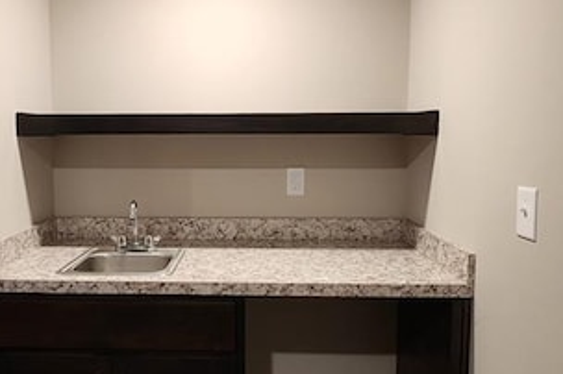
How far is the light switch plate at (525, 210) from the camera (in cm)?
109.9
